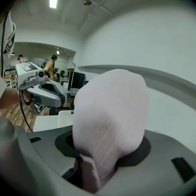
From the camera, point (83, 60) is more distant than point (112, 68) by 78.8 centimetres.
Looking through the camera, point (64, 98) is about 12.7 centimetres away.
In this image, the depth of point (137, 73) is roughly 58.7 centimetres.
